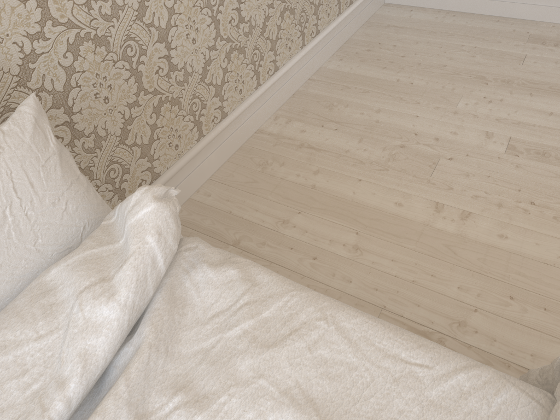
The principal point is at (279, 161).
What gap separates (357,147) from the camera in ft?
5.94

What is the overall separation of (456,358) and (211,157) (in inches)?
47.5

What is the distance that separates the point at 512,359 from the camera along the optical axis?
3.73ft

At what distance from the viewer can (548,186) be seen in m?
1.56

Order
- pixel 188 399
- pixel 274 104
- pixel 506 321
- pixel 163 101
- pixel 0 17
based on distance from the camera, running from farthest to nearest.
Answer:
pixel 274 104
pixel 163 101
pixel 506 321
pixel 0 17
pixel 188 399

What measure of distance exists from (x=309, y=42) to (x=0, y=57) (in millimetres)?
1411

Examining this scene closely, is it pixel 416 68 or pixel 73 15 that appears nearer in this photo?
pixel 73 15

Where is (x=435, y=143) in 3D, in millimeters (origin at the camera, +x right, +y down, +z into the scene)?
(576, -66, 1787)

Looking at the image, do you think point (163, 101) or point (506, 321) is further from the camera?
point (163, 101)

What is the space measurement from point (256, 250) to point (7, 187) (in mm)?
832

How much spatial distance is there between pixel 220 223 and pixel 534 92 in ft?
4.58

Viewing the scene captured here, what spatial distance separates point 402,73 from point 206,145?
103cm

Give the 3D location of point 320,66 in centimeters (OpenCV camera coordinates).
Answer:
(19, -46, 231)

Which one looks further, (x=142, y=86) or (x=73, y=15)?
(x=142, y=86)

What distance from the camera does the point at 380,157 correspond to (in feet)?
5.76

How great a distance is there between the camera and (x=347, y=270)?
138cm

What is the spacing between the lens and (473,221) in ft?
4.85

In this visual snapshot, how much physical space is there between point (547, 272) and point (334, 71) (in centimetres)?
129

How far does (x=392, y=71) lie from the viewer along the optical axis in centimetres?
222

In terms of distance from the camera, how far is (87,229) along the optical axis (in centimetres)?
84

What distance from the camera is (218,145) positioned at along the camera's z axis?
5.77 ft

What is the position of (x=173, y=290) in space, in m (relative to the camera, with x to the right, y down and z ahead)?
(-0.17, 0.20, 0.75)

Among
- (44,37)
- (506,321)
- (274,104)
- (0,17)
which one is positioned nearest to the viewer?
(0,17)
